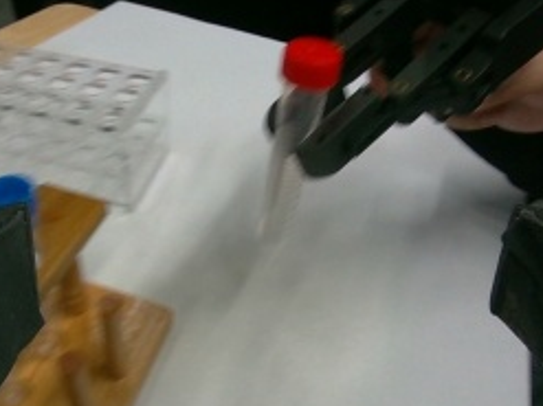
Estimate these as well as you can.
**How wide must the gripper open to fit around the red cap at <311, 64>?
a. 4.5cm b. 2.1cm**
b

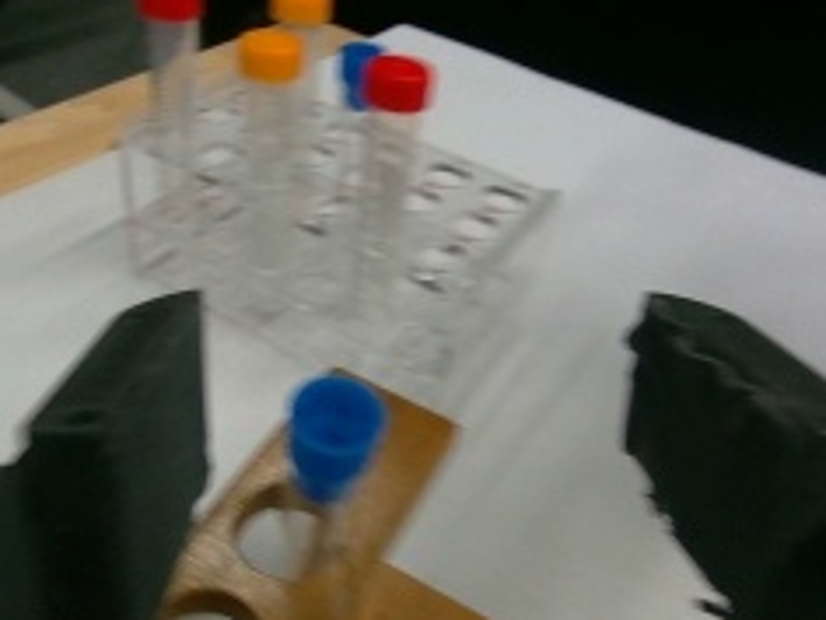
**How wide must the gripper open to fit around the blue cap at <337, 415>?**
1.4cm

